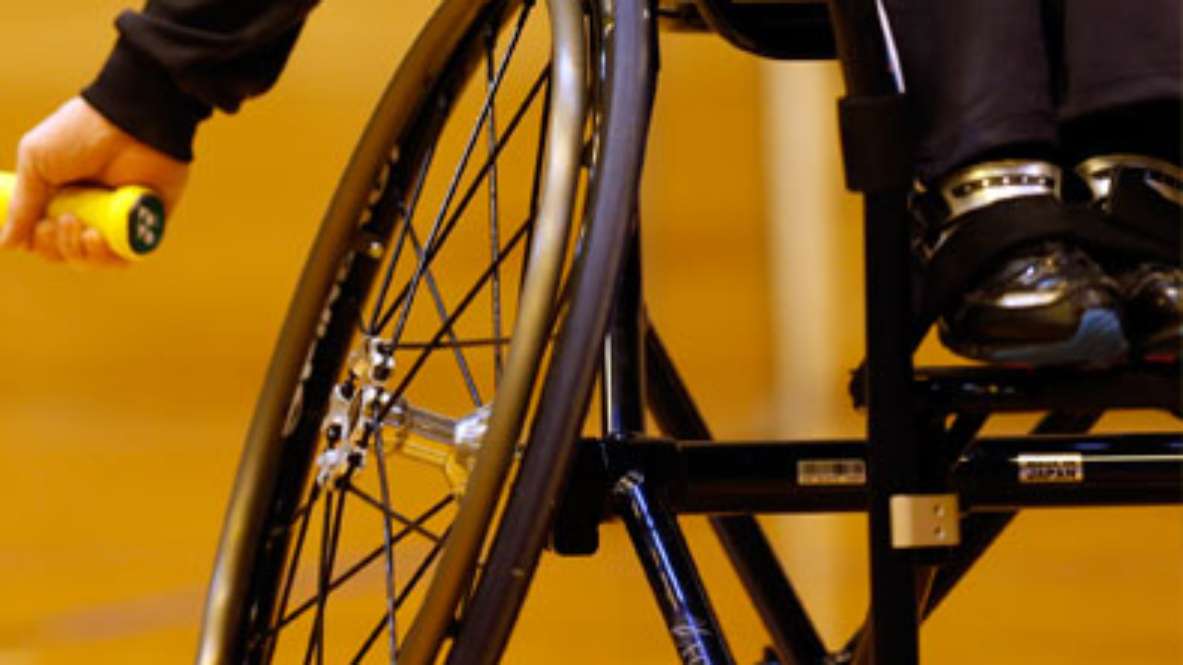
viewer distance to the large wheelchair wheel at x=429, y=396:
2.78 m
closer one (the yellow racket grip at x=79, y=202, the black athletic shoe at x=1142, y=244):
The black athletic shoe
